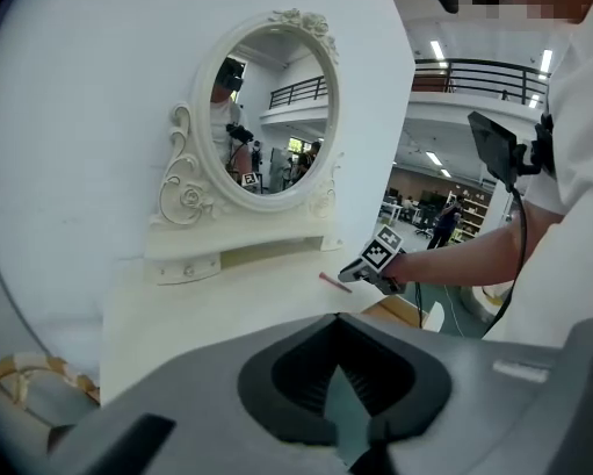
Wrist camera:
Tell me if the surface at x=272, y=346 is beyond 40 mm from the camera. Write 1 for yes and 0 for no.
1
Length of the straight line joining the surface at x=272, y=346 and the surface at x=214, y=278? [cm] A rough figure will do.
Somewhere around 43 cm.
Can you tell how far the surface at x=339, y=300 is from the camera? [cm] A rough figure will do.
It's roughly 46 cm from the lens.
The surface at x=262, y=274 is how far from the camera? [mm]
The surface at x=262, y=274 sits about 506 mm away.
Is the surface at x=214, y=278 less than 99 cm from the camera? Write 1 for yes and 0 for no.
1
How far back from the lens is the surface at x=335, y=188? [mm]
The camera is 781 mm from the surface at x=335, y=188.
